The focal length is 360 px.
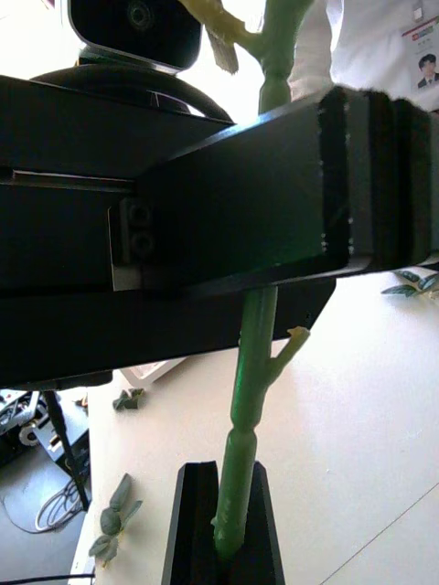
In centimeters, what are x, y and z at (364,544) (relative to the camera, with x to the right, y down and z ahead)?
(15.4, 25.9, 36.7)

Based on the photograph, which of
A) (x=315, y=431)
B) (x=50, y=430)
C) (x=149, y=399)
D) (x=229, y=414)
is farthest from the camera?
(x=50, y=430)

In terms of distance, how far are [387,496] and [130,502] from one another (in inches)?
14.71

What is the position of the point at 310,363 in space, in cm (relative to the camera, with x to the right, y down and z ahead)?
(16.4, 12.0, 61.7)

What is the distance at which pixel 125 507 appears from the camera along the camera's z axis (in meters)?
0.55

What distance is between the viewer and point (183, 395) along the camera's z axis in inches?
28.00

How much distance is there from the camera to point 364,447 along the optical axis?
45.0 centimetres

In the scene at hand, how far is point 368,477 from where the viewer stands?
418 mm

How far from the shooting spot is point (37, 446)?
2.22 m

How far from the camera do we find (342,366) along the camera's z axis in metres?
0.58

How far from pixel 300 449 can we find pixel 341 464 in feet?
0.20

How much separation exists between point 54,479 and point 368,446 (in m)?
1.95

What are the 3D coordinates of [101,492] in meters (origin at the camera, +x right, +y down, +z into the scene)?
(-0.193, 0.337, 0.604)

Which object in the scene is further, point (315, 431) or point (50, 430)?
point (50, 430)

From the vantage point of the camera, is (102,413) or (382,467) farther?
(102,413)

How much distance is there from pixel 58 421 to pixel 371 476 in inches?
50.48

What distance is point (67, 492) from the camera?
5.753 ft

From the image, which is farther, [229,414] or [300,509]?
[229,414]

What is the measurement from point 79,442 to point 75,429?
9.2cm

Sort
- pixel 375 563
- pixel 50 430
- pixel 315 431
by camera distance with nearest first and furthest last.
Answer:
pixel 375 563, pixel 315 431, pixel 50 430

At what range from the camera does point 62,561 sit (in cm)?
144.7

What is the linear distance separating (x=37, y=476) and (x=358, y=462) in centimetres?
208.2

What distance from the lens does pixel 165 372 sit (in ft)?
2.65
